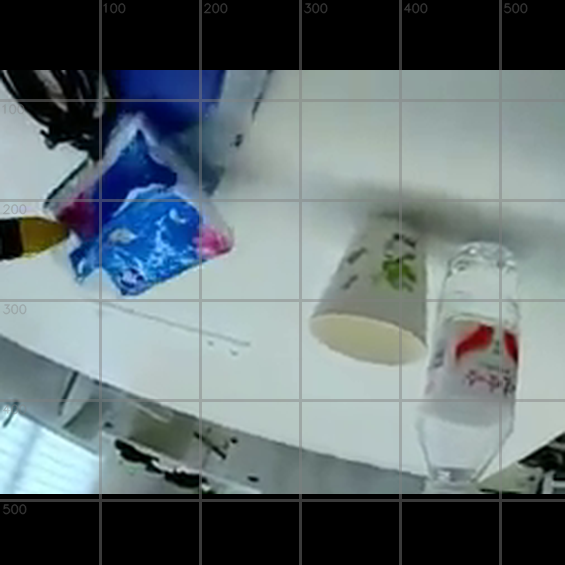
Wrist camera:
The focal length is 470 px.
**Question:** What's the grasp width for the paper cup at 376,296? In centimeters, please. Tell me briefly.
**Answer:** 6.2 cm or so.

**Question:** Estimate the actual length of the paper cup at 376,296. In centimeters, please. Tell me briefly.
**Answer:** Roughly 9.3 cm.

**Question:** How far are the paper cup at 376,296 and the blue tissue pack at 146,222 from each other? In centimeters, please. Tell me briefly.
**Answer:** That's roughly 15.0 cm.

